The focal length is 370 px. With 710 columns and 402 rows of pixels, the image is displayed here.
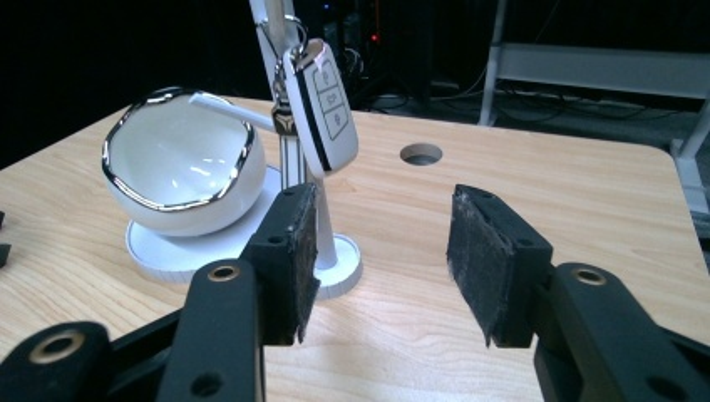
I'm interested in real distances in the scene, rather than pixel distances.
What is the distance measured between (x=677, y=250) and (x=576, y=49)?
4.361 ft

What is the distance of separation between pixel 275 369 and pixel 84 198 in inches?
13.74

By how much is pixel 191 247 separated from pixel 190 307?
294 mm

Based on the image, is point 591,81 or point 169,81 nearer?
point 591,81

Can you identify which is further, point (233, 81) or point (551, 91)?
point (551, 91)

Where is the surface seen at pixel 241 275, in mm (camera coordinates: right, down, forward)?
(-21, 14, 69)

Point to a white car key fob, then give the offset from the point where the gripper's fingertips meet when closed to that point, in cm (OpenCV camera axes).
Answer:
(324,104), offset (-2.4, -5.5, 7.2)

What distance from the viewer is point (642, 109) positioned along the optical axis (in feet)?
5.495

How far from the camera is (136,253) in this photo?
12.97 inches

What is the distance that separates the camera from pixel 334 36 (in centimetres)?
172.9

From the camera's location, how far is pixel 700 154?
55.53 inches

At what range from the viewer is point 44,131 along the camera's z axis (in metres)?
1.122

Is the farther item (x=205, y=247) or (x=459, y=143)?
(x=459, y=143)

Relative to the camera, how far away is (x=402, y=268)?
0.300 metres

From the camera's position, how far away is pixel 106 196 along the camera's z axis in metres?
0.432

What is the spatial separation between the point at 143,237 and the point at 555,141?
45.4 centimetres

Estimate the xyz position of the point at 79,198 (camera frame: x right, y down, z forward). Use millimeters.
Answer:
(-330, -3, 434)

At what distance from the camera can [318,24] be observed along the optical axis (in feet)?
5.142
